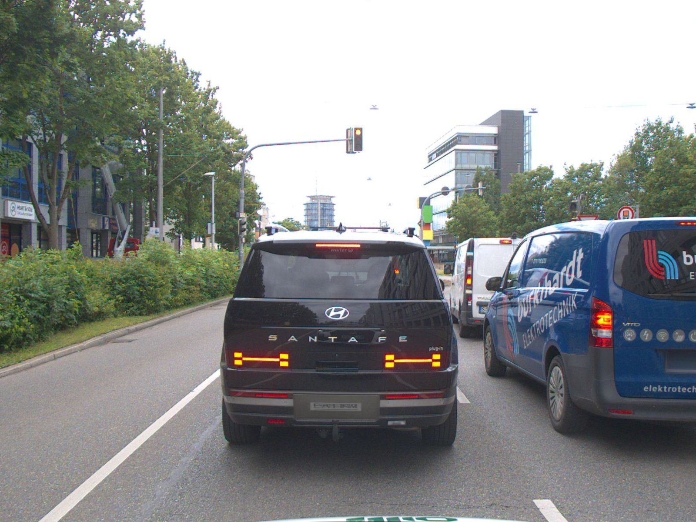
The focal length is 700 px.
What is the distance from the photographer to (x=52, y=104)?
2546 centimetres

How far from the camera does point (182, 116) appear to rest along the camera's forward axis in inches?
1735

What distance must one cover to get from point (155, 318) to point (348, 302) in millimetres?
13639

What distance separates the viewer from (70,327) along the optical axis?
47.9ft

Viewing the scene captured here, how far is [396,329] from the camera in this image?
4865 mm

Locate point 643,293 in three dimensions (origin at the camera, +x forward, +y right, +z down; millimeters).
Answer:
(5420, 2299, 243)

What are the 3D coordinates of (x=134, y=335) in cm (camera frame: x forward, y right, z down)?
(1517, -458, 152)

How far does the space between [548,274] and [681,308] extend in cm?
178

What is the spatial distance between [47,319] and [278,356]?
354 inches

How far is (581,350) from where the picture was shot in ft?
19.1

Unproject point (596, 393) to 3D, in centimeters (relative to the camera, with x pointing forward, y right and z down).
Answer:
(558, 199, 101)

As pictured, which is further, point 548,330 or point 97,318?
point 97,318

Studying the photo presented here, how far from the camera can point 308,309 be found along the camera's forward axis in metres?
4.97

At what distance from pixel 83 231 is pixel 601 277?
41062mm

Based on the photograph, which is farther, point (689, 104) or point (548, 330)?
point (689, 104)

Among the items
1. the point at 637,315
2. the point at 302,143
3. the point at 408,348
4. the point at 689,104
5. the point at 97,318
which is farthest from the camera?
the point at 689,104

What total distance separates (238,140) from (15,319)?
46.5m

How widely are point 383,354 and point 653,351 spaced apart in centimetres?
216

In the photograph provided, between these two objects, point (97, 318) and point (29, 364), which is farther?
point (97, 318)

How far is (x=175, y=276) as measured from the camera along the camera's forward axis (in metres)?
19.9

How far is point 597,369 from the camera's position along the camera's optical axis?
18.2ft

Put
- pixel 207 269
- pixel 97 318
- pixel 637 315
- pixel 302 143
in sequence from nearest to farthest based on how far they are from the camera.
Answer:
pixel 637 315
pixel 97 318
pixel 207 269
pixel 302 143

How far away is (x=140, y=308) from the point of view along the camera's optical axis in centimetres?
1762
